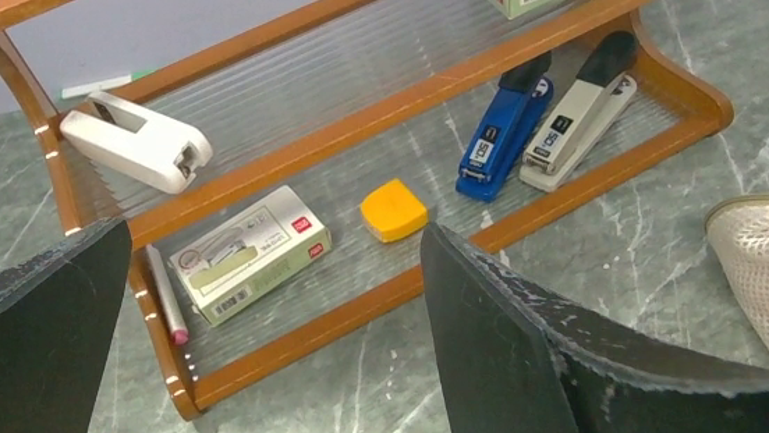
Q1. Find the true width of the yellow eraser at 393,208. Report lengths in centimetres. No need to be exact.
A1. 4 centimetres

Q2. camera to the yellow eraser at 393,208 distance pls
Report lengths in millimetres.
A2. 477 millimetres

